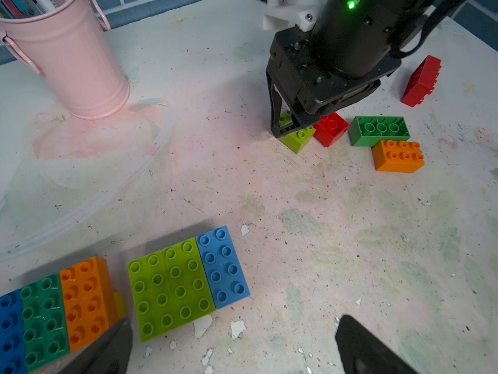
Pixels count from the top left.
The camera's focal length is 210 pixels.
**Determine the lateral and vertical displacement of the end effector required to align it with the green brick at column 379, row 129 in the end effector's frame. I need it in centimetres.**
right: 18.5 and up: 4.2

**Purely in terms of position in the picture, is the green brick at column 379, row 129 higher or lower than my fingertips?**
higher

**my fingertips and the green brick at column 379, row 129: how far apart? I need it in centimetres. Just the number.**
28.6

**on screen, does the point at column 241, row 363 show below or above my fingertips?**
below

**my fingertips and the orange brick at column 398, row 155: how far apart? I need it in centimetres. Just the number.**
28.0

